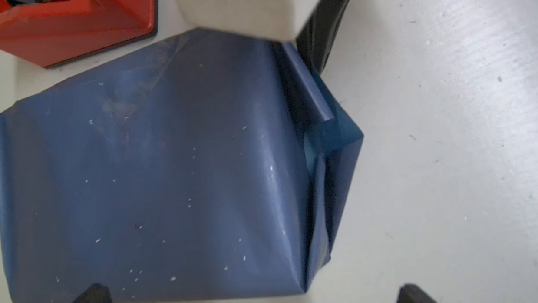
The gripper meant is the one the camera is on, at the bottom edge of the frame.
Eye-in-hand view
<question>What's the along-axis gap between the gripper tips and the red tape dispenser in cm? Return JSON.</question>
<answer>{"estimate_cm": 19.5}</answer>
<question>How much lateral travel brings the tool tip in line with the red tape dispenser in cm? Return JSON. Positive means right.</question>
<answer>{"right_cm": -15.5}</answer>
